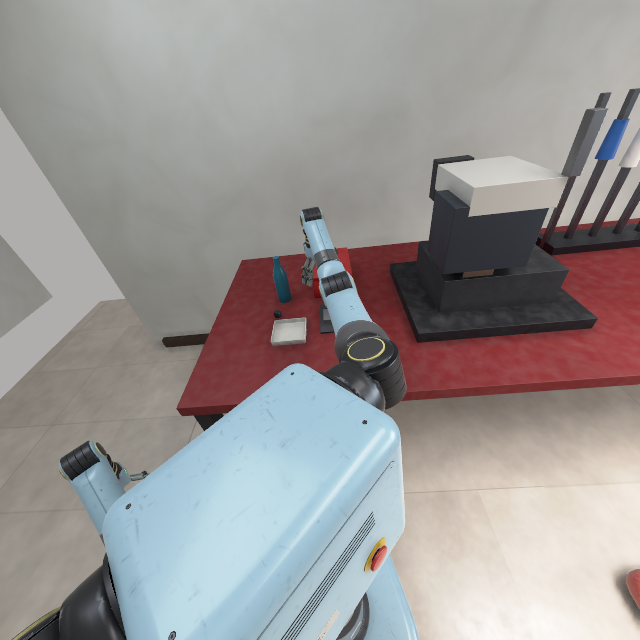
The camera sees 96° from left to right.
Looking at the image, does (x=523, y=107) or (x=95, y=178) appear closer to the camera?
(x=523, y=107)

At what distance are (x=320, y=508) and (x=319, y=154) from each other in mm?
1624

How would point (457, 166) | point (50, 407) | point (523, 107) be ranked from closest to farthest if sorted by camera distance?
point (457, 166) < point (523, 107) < point (50, 407)

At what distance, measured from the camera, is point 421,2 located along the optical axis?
116.5 cm

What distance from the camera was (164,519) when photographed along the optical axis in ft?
0.945

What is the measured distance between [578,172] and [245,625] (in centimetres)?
106.4

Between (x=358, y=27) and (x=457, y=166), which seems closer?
(x=457, y=166)

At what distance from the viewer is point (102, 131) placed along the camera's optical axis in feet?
4.716

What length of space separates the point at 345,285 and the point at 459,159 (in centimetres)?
81.5

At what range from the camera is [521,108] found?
138.8 centimetres

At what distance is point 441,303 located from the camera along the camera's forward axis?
3.327 ft

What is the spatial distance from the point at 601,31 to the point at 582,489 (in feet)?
6.536

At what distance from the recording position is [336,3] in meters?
1.166

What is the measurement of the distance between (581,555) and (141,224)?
8.711ft

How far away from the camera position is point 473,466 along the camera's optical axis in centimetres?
139.0

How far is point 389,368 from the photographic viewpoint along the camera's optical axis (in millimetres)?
439

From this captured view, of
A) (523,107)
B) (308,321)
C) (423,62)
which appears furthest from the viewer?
(523,107)

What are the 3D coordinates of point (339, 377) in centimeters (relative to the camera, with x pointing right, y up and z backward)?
(2.9, -8.6, -42.6)

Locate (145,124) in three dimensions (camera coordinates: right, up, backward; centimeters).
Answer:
(-87.0, 97.5, -142.0)

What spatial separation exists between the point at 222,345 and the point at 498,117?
5.584 feet

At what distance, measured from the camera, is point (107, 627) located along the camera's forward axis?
24.7cm

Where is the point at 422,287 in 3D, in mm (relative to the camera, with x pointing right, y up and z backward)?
(423, 134, -1176)

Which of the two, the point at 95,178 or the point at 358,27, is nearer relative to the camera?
the point at 358,27
